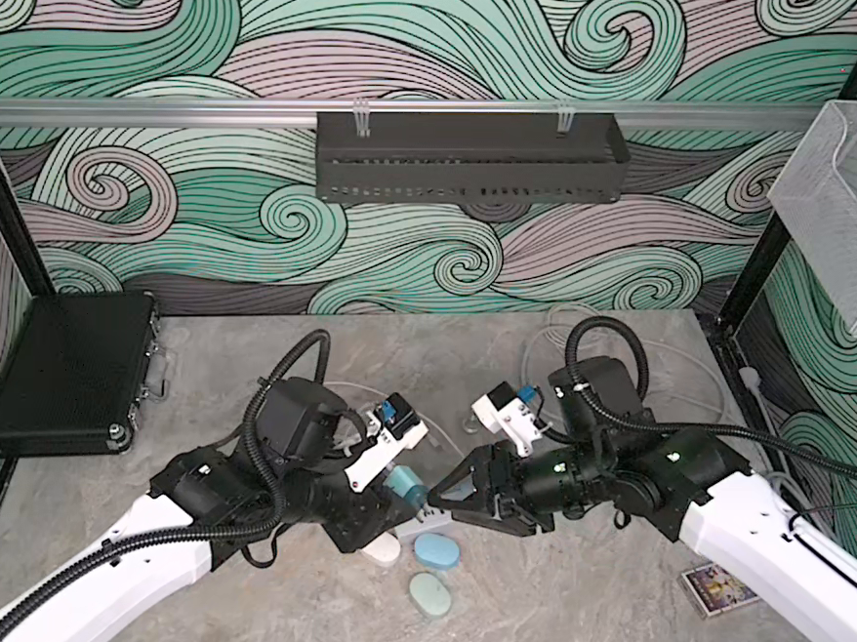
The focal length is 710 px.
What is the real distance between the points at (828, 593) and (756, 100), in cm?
76.3
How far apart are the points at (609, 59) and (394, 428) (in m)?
0.624
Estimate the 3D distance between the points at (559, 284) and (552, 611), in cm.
57.4
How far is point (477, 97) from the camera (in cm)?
96.8
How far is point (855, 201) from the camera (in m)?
0.819
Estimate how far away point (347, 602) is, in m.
0.911
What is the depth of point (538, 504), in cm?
65.6
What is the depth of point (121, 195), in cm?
109.8
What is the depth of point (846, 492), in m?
0.991
